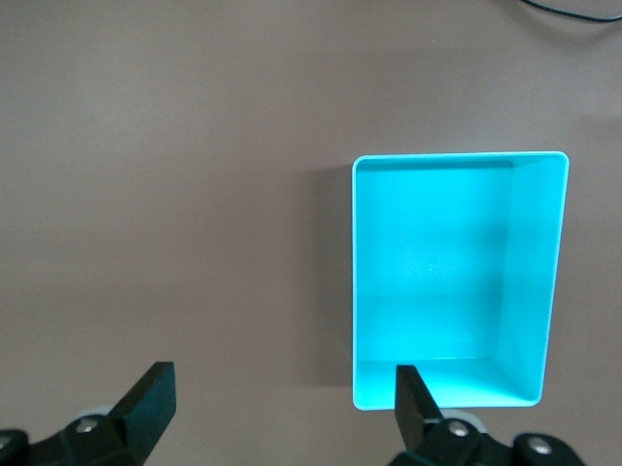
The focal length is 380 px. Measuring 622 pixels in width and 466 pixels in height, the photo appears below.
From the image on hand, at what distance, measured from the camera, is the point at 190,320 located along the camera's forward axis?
1.844ft

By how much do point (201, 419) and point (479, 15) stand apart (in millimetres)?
707

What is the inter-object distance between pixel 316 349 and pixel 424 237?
0.759 feet

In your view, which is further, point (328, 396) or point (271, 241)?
point (328, 396)

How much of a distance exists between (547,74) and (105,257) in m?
0.656

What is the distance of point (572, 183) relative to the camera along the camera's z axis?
513 mm

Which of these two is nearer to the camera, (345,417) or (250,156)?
(250,156)

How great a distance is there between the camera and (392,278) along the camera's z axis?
545mm

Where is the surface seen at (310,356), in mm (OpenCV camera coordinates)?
(-4, 187, 573)

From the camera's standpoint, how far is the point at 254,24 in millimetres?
476

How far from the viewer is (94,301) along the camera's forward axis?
557 mm

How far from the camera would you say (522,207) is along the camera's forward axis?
49.7 centimetres

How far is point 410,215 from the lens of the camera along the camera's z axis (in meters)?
0.526

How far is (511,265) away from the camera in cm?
52.7

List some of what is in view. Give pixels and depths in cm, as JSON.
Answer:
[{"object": "turquoise bin", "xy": [530, 271], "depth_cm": 48.5}]

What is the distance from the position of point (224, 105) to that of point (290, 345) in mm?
357

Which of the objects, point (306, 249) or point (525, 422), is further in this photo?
point (525, 422)

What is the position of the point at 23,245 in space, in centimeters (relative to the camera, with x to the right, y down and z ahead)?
(-41.9, 1.5, 53.9)
